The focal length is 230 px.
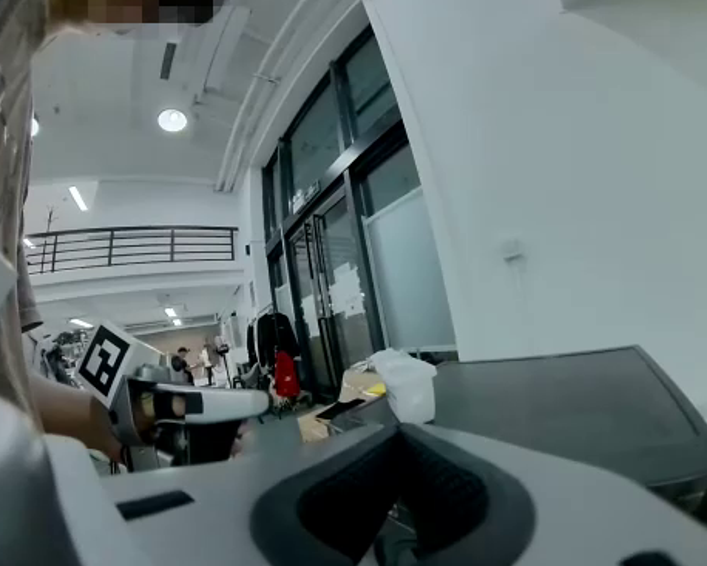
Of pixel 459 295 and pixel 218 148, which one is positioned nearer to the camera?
pixel 459 295

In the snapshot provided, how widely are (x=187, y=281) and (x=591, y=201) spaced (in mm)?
5580

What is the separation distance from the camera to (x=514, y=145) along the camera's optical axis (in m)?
0.809

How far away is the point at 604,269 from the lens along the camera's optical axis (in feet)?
1.812

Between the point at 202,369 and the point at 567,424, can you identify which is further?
the point at 202,369

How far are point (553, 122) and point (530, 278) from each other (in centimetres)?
69.2

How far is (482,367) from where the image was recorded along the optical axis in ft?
1.848

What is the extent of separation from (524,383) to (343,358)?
232.7 centimetres

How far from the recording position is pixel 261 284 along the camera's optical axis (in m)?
4.076

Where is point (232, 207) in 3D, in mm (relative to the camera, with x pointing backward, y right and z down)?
(-5141, -2785, -1742)

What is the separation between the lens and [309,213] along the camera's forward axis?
115.11 inches

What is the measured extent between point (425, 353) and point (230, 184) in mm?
5463

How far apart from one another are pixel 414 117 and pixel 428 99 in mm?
139

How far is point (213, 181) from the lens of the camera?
498.1 centimetres

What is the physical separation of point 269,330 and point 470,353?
273.0cm

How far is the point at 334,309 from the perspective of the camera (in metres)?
2.630

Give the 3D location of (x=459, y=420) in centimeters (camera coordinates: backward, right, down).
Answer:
(-29.9, 16.1, 21.6)

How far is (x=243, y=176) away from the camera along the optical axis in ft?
15.817

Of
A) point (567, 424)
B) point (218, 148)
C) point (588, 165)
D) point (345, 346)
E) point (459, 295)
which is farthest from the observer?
point (218, 148)

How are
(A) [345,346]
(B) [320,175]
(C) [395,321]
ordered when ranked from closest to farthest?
(C) [395,321]
(A) [345,346]
(B) [320,175]

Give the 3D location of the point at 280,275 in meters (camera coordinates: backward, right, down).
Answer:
(-4.174, -1.308, -0.148)

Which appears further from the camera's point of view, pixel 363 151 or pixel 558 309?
pixel 363 151

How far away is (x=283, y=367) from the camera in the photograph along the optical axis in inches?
116.39
